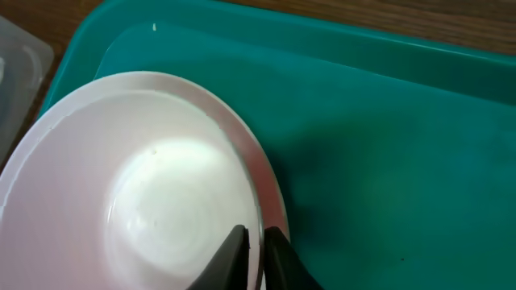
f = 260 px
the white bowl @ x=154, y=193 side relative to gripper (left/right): Left.
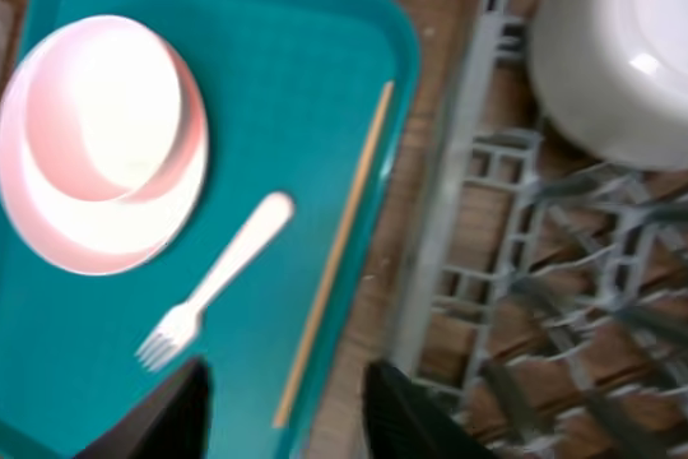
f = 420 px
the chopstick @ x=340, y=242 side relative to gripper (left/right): Right.
